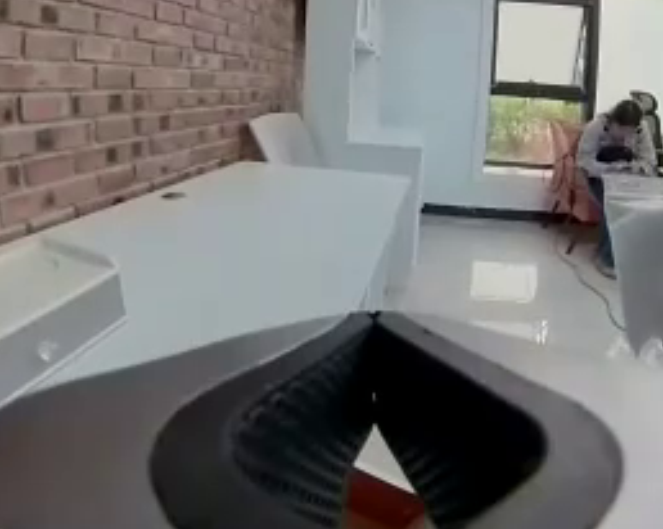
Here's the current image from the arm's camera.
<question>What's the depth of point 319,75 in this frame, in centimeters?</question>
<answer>169.1 cm</answer>
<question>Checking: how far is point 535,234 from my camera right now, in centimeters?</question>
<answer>273.6 cm</answer>
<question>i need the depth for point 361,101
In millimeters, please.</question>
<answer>2249 mm</answer>
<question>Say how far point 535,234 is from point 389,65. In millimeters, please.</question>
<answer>1751 mm</answer>
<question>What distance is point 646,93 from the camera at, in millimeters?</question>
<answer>2377 mm</answer>
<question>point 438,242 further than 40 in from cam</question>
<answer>yes</answer>
